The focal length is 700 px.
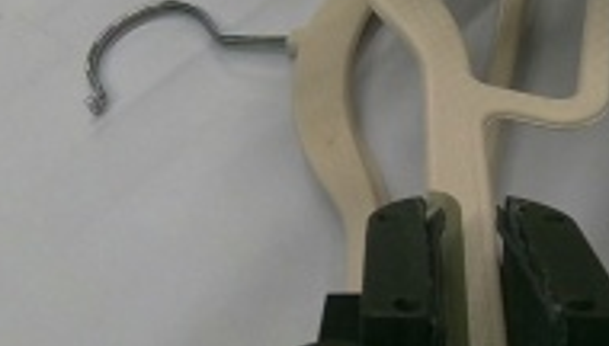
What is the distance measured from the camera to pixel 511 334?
8.7 centimetres

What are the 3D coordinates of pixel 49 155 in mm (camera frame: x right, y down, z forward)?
(-86, -5, 251)

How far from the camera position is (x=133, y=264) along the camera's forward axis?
0.708ft

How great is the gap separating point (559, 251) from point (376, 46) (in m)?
0.16

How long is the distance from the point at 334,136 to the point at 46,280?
98mm

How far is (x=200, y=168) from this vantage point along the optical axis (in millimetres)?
230

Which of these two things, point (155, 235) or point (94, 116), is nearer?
point (155, 235)

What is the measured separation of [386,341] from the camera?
3.00 inches

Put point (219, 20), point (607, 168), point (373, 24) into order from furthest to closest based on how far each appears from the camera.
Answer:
1. point (219, 20)
2. point (373, 24)
3. point (607, 168)

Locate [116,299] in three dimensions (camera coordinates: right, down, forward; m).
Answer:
(-0.054, 0.037, 0.211)

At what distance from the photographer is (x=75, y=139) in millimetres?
252

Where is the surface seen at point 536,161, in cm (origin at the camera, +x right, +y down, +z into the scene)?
(6.8, -0.3, 19.7)

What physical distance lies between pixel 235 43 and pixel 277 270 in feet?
0.31

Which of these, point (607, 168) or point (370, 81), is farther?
point (370, 81)

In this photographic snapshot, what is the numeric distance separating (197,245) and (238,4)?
0.10 m

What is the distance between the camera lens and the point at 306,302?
193 millimetres

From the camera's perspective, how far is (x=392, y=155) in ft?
0.70

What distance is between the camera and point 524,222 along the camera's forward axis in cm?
9.3

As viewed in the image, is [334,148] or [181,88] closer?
[334,148]

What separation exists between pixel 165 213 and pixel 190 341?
45mm

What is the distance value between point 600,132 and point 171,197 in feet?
0.44

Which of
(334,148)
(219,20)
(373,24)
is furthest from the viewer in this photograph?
(219,20)

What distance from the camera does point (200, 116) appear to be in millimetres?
242
